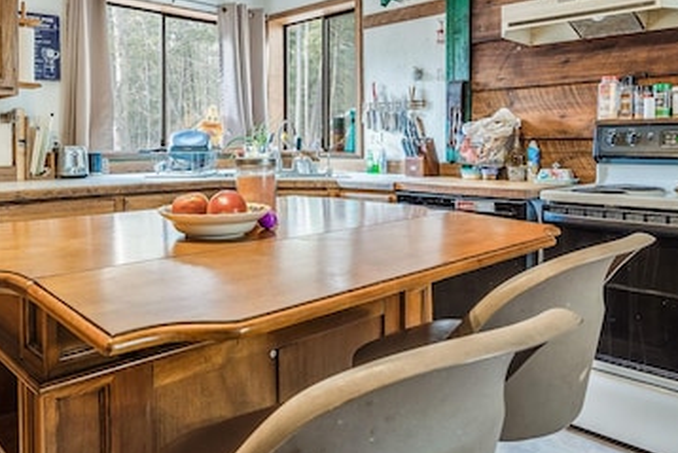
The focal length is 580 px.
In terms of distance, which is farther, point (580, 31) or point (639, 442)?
point (580, 31)

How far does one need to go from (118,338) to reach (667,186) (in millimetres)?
2707

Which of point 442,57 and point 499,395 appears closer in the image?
point 499,395

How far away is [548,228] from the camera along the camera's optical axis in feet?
5.48

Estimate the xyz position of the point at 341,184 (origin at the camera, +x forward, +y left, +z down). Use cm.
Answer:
(348, 0, -25)

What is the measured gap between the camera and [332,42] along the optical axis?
174 inches

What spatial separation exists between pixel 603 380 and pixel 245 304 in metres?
2.10

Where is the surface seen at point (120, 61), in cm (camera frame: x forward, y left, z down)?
(382, 153, -115)

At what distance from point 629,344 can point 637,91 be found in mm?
1172

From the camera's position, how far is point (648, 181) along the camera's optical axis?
286 centimetres

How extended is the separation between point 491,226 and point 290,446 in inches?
47.1

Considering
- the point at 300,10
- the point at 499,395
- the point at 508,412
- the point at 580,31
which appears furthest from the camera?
the point at 300,10

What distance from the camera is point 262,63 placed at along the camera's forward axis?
461cm

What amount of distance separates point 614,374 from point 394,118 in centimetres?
201

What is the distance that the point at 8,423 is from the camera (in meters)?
1.24

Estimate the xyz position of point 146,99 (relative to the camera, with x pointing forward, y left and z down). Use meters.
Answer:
(3.99, 1.39, -0.92)

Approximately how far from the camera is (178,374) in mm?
1161

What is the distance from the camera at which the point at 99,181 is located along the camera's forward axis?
122 inches

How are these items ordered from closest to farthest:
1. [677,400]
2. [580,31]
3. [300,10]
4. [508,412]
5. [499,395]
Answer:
[499,395], [508,412], [677,400], [580,31], [300,10]

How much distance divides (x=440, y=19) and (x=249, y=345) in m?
2.93

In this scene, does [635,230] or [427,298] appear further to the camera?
[635,230]

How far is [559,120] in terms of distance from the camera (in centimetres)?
323

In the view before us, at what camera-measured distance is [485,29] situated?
347cm
